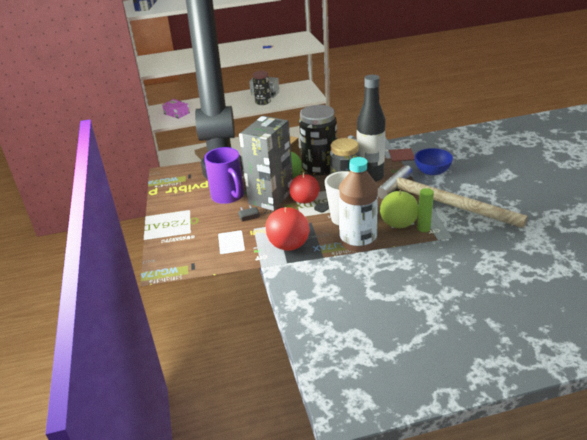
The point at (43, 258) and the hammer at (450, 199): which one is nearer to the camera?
The hammer at (450, 199).
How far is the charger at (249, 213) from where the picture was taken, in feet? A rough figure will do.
About 4 feet.
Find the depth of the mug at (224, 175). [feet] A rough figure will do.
About 4 feet.
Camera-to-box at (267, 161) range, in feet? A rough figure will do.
About 4 feet.
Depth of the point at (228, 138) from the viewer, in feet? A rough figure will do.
About 4 feet.
